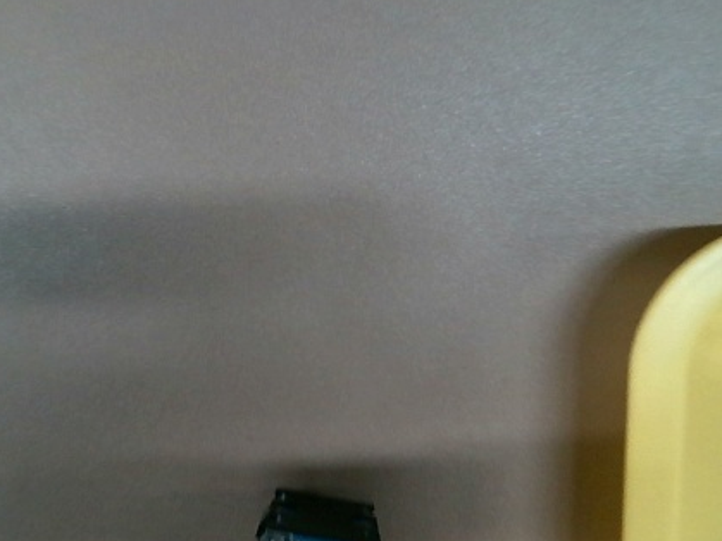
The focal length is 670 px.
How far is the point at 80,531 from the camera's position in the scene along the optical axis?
206mm

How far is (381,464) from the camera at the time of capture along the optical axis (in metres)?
0.206

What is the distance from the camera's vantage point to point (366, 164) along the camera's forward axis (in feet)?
0.644

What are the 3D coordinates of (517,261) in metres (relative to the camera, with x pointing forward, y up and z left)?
(0.200, 0.002, -0.046)

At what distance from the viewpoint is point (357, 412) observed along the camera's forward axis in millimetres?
204

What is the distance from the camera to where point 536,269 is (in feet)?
0.656

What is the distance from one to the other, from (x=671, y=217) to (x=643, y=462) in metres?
0.071

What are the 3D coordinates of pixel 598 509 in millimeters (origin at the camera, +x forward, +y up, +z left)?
(208, -75, -74)

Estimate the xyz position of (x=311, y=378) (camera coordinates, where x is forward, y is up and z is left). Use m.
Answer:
(0.203, -0.033, 0.015)

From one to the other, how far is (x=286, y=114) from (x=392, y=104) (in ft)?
0.099

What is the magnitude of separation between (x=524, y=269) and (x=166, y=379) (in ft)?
0.372

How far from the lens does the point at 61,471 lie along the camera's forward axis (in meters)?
0.204

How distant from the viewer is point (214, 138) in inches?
7.66

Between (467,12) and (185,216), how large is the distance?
98 mm

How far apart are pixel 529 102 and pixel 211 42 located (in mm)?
91

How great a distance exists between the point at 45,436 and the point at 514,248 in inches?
6.17

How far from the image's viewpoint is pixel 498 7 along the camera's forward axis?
0.632 ft

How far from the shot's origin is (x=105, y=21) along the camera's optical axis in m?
0.190
